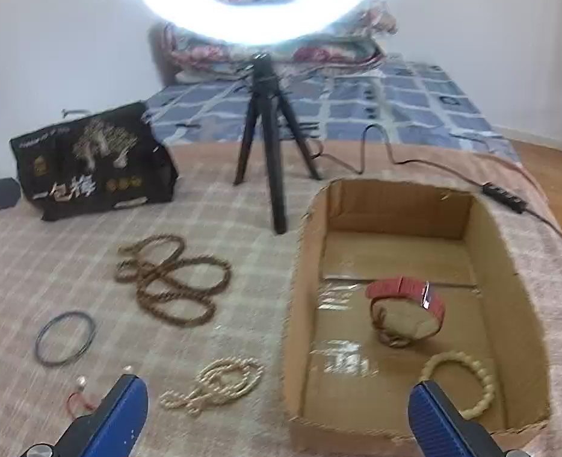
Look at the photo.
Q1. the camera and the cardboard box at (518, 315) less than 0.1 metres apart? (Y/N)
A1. N

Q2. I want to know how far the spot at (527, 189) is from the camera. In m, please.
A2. Approximately 0.494 metres.

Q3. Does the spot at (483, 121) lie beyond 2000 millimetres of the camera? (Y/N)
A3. N

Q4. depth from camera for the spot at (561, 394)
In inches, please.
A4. Depth: 8.6 inches.

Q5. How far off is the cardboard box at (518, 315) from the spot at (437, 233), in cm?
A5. Roughly 15.8 centimetres.

